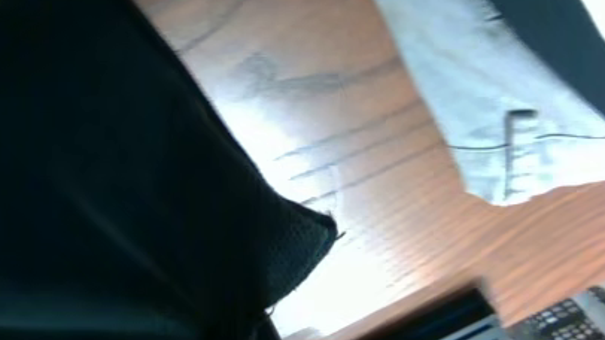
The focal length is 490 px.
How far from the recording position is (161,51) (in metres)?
0.163

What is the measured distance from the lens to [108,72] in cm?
16.0

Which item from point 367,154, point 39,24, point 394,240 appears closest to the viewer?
point 39,24

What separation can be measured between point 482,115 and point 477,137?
0.011 metres

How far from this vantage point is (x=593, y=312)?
4.972 feet

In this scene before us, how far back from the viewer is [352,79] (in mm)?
202

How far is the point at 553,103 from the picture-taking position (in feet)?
0.661

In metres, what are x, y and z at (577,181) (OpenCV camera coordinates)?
(0.127, 0.005, 0.243)

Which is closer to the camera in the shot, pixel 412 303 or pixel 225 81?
pixel 225 81

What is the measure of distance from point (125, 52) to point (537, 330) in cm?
185.9

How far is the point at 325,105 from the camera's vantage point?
0.205 meters

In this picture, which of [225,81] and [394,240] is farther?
[394,240]

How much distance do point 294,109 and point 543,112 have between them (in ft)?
0.328

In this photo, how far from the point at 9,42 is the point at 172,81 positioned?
0.179 ft

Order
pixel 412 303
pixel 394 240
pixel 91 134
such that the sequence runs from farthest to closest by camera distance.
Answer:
pixel 412 303
pixel 394 240
pixel 91 134

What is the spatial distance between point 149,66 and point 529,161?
0.542ft

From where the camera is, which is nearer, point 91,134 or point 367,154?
point 91,134

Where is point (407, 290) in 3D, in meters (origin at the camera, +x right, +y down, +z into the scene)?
(0.060, 0.070, 0.293)

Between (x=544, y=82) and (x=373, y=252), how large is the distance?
118 millimetres

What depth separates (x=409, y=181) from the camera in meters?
0.244

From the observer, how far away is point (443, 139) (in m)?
0.235

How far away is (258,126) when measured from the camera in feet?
0.659

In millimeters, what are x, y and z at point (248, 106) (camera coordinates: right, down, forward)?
(-22, -26, 194)
